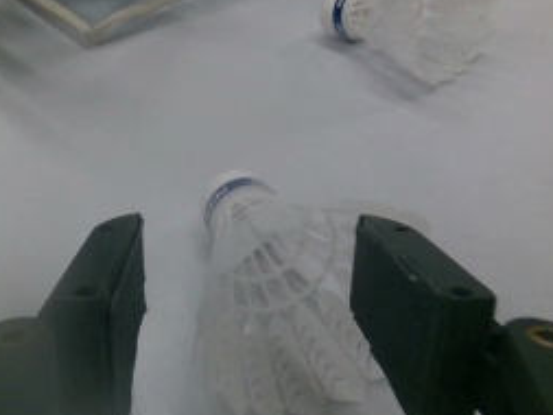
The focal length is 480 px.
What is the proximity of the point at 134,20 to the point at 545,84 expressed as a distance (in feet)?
0.754

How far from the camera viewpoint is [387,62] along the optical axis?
0.840 ft

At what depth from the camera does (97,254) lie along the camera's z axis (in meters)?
0.082

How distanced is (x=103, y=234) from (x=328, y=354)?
81 mm

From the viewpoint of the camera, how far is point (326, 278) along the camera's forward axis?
15.7 cm

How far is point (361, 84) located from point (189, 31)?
118mm

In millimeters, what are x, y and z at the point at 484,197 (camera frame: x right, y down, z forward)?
(74, -3, 186)

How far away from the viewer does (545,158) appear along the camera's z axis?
0.655ft

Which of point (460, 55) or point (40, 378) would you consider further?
point (460, 55)

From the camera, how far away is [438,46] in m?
0.253

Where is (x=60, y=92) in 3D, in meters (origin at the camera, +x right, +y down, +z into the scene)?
(-0.120, -0.064, 0.250)

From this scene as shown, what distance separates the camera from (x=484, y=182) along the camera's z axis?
19.1cm

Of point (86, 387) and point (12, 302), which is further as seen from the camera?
point (12, 302)

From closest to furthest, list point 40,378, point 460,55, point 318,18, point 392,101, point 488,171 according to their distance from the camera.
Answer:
point 40,378 → point 488,171 → point 392,101 → point 460,55 → point 318,18

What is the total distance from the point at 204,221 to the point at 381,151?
0.262ft

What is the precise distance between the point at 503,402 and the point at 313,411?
0.070m

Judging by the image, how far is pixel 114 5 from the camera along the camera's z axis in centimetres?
31.5

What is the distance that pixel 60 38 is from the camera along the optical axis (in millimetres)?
296

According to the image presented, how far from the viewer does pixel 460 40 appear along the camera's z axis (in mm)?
252

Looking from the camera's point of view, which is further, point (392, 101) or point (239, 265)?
point (392, 101)

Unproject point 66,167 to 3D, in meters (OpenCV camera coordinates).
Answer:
(-0.096, -0.019, 0.206)

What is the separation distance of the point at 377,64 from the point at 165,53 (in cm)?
11.8

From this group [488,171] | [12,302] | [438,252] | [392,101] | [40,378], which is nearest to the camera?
[40,378]
